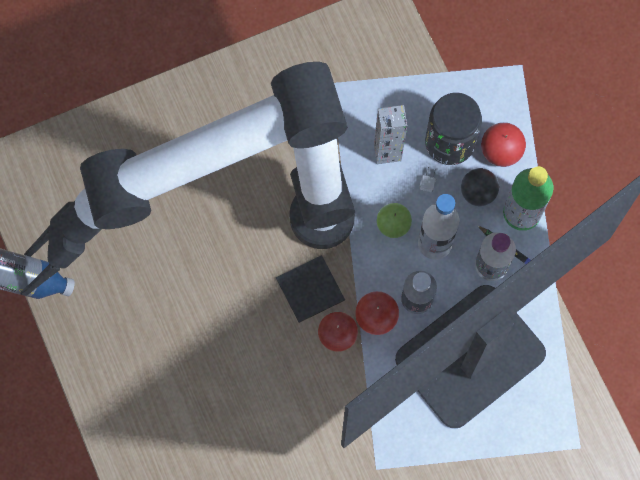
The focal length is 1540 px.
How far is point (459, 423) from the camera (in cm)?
258.5
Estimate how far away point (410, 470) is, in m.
2.573
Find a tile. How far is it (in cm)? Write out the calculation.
Location: (310, 288)
Opposite edges: (287, 300), (333, 277)
Apparent size = sqrt((333 - 287)^2 + (300 - 277)^2) = 51 px
Actual size ≈ 9.0 cm
Distance from the camera = focal length * actual size / apparent size = 1540 * 9.0 / 51 = 271.8 cm
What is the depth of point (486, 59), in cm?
358.7
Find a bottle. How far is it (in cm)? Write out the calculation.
Location: (528, 198)
Opposite edges: (510, 190), (546, 206)
Apparent size = sqrt((546 - 510)^2 + (206 - 190)^2) = 39 px
Actual size ≈ 6.5 cm
Distance from the camera = focal length * actual size / apparent size = 1540 * 6.5 / 39 = 256.7 cm
